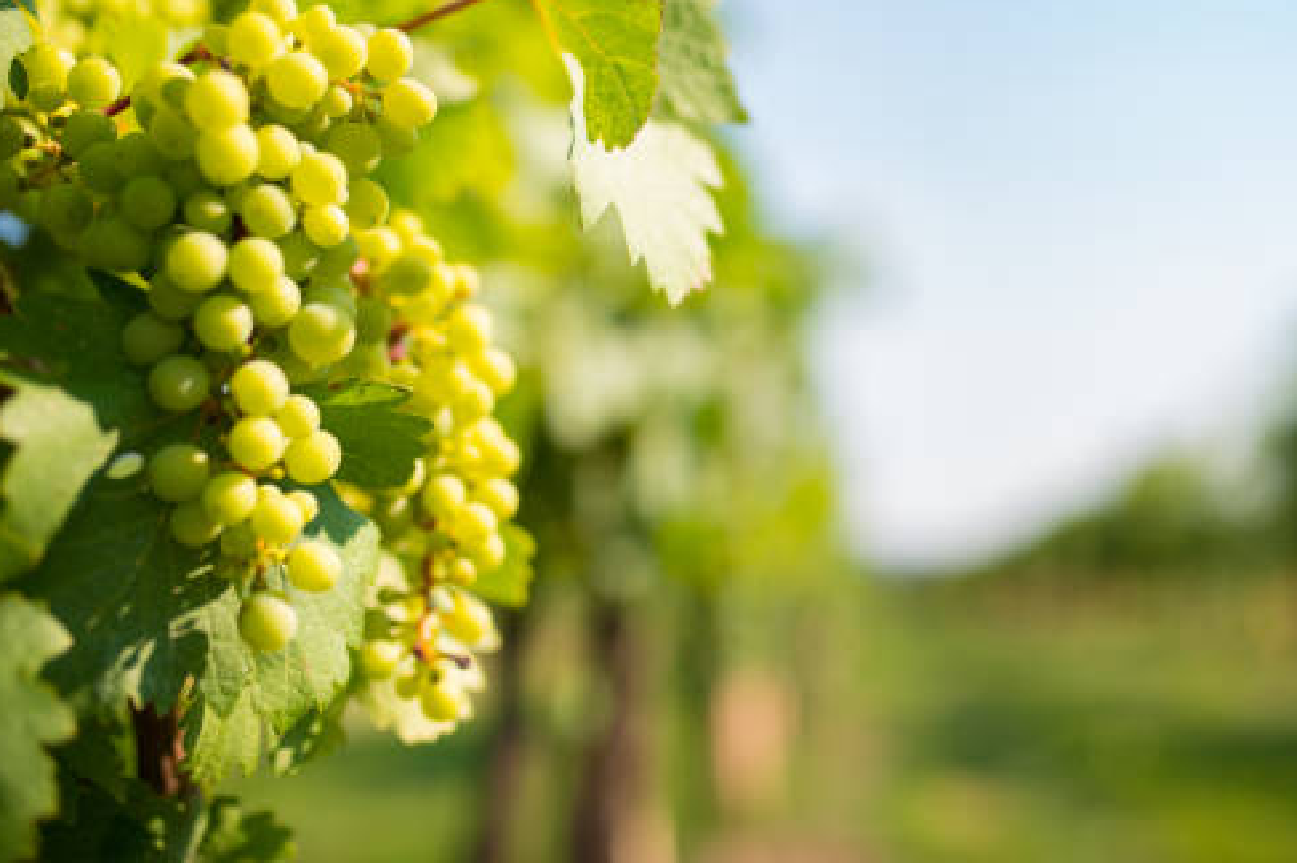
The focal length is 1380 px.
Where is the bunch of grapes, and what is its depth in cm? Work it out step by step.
Location: (227, 251)
Edge pixels: (206, 38), (280, 645)
Size in pixels = √((280 − 206)² + (645 − 38)²) = 611 px
Real size ≈ 14.1 cm
Depth = focal length × real size ÷ size in pixels = 1380 × 14.1 ÷ 611 = 31.8 cm
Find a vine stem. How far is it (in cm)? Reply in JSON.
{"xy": [470, 1], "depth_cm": 37.6}
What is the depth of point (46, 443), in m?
0.28
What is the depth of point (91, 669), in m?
0.29
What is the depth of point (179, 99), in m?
0.31
